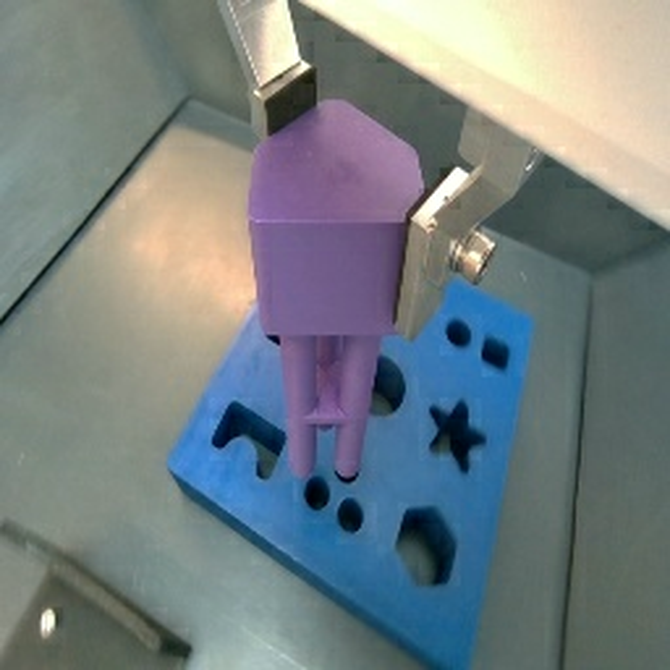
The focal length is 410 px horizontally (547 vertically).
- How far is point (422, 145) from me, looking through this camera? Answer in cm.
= 45.3
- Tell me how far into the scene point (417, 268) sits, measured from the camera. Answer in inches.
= 4.5
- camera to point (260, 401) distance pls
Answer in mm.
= 321
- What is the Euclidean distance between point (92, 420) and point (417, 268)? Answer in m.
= 0.346
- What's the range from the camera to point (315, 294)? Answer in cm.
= 12.8
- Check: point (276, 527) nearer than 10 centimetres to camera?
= No.
